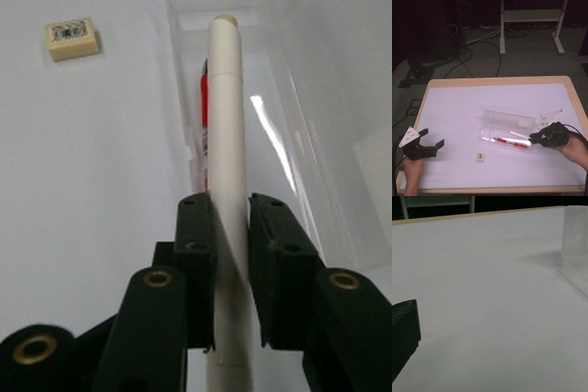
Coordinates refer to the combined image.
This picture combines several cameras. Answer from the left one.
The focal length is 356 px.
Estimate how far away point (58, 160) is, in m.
0.217
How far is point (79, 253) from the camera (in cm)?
19.6
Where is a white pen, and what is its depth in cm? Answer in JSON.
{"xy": [226, 123], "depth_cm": 9.5}
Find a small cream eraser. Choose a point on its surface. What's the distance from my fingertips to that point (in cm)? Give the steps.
Where the fingertips would meet: pixel (221, 216), depth ≈ 11.2 cm
Small cream eraser: pixel (71, 39), depth ≈ 23.7 cm
Forward = object depth - fingertip depth = 23.7 - 11.2 = 12.5 cm
Right of the fingertips ≈ -9.1 cm
Down from the fingertips ≈ -11.1 cm
Distance = sqrt(forward^2 + right^2 + down^2) = sqrt(12.5^2 + (-9.1)^2 + (-11.1)^2) = 19.0 cm
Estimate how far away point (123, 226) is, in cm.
20.2
